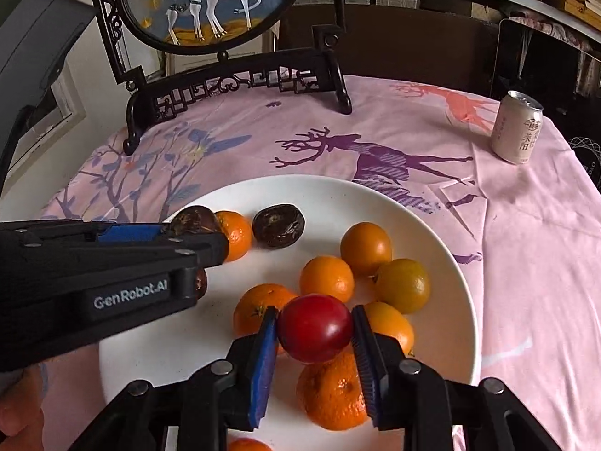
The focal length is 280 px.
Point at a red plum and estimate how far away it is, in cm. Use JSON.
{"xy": [314, 326], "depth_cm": 10.3}
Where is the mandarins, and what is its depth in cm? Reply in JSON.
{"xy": [334, 388], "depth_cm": 12.6}
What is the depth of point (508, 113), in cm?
27.0
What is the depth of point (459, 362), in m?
0.139
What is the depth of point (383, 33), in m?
0.798
